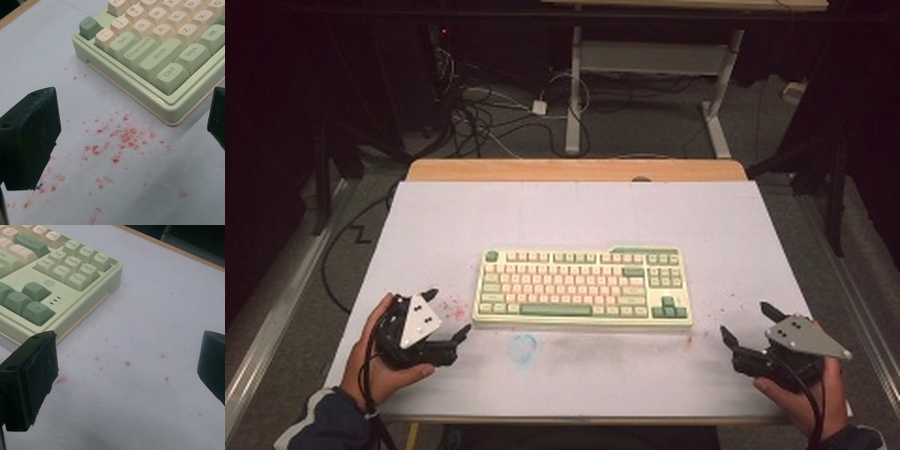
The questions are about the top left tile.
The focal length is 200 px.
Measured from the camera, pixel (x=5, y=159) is 7.3 cm away.
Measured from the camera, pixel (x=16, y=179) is 7.6 cm away.
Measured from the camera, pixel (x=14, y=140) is 7.1 cm away.
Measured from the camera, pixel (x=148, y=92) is 22.3 cm away.
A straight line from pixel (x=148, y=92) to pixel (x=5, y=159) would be 17.3 cm long.
